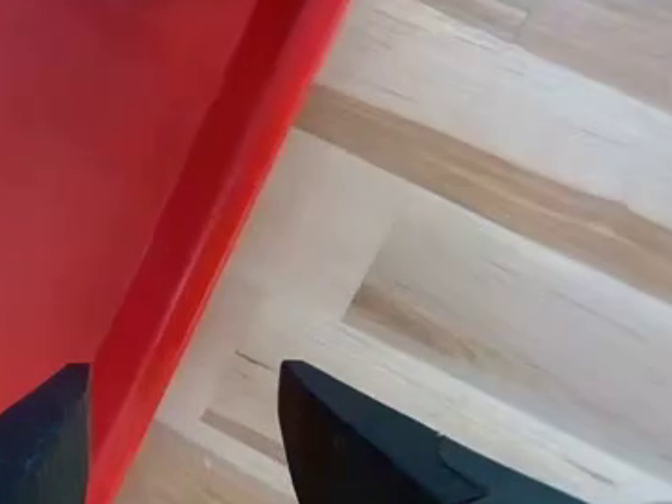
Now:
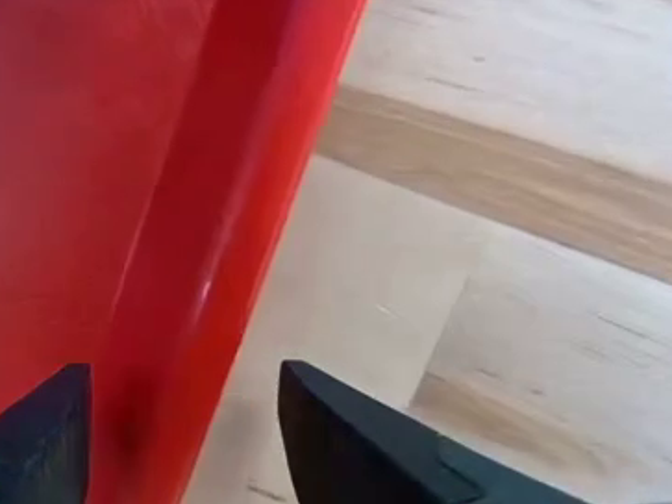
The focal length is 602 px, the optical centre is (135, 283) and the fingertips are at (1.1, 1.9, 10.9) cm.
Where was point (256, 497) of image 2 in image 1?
[240, 359]
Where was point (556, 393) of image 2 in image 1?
[451, 305]
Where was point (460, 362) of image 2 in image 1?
[387, 278]
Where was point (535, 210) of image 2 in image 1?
[444, 181]
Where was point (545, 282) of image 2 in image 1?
[448, 229]
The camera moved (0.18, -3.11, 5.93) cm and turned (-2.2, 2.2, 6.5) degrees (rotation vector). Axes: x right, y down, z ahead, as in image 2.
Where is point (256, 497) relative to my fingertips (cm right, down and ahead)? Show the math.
In image 1: (240, 359)
Lens distortion: small
With the camera's turn undone = (240, 359) rotated by (2.2, -2.2, -6.5) degrees = (223, 324)
Shift in y = 324 - 497 = -173 px
Pixels from centre = 324 - 283 = 41 px
Depth = (focal length * move down - pixels from centre * move ahead) / shift = (602 * (-3.11) - 41 * 5.93) / (-173) = (-1872.22 - 243.13) / (-173) = -2115.35 / (-173) = 12.2 cm
Right of the camera = (x - centre x) * depth / focal length = (256 - 135) * 12.2 / 602 = 2.5 cm
Down from the camera = (y - centre y) * depth / focal length = (497 - 283) * 12.2 / 602 = 4.3 cm
Offset = (right, down, depth) - fingertips = (2.5, 4.3, 12.2) - (1.1, 1.9, 10.9) = (1.4, 2.4, 1.3) cm
Is that point where the fingertips would close? no
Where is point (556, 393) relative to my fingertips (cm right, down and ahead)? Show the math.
In image 1: (451, 305)
Lens distortion: small
With the camera's turn undone = (451, 305) rotated by (2.2, -2.2, -6.5) degrees = (421, 248)
Shift in y = 248 - 393 = -145 px
Pixels from centre = 248 - 283 = -35 px
Depth = (focal length * move down - pixels from centre * move ahead) / shift = (602 * (-3.11) - (-35) * 5.93) / (-145) = (-1872.22 - (-207.55)) / (-145) = -1664.67 / (-145) = 11.5 cm
Right of the camera = (x - centre x) * depth / focal length = (556 - 135) * 11.5 / 602 = 8.0 cm
Down from the camera = (y - centre y) * depth / focal length = (393 - 283) * 11.5 / 602 = 2.1 cm
Offset = (right, down, depth) - fingertips = (8.0, 2.1, 11.5) - (1.1, 1.9, 10.9) = (6.9, 0.2, 0.6) cm
Is that point where the fingertips would close? no
